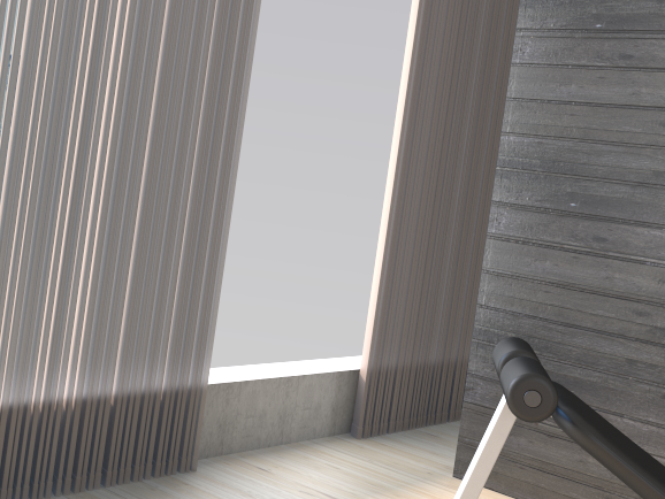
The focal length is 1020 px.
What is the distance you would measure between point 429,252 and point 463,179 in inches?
14.8

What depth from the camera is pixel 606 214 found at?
11.5 ft

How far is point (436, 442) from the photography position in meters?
4.32

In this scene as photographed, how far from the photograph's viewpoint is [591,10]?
140 inches

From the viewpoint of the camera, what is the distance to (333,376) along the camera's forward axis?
13.4ft

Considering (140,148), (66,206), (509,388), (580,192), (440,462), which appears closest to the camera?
(509,388)

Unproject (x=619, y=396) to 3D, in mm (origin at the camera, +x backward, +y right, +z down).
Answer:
(-3481, 932, 474)

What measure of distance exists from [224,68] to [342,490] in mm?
1438

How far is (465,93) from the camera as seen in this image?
441cm

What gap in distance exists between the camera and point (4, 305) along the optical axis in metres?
2.67

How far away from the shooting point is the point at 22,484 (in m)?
2.85

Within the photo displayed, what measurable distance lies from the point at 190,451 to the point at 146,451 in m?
0.18

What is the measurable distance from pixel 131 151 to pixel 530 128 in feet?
4.85

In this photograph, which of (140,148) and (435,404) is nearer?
(140,148)

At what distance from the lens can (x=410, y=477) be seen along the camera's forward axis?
12.2 feet

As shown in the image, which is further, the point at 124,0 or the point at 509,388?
the point at 124,0

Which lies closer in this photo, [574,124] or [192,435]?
[192,435]

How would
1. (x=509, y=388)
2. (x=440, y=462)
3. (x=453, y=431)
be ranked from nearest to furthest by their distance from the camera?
(x=509, y=388)
(x=440, y=462)
(x=453, y=431)

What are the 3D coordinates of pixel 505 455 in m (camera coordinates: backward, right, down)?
(-3.71, 0.60, 0.72)

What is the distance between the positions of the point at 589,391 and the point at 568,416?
1.83 metres

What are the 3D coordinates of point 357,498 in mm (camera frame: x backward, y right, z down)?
(-3391, 76, 803)

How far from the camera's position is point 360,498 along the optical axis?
3.40m

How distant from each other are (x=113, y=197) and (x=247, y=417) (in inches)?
44.2
